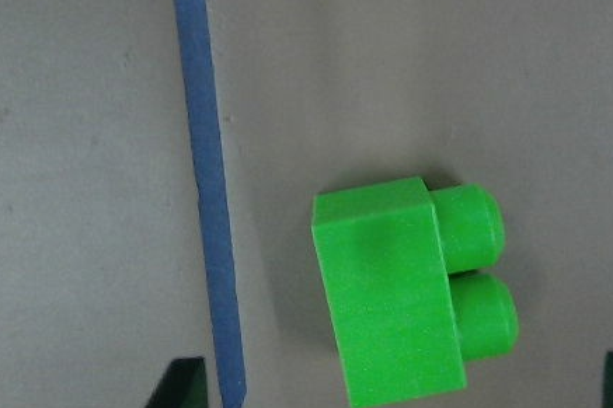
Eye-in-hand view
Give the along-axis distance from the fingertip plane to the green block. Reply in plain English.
Along the gripper's pointing direction, the green block lies ahead of the fingertips by 37 mm.
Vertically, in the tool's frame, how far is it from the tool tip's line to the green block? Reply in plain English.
Measured in the wrist cam image, the green block's vertical distance from the end effector's aim line is 4 mm up.
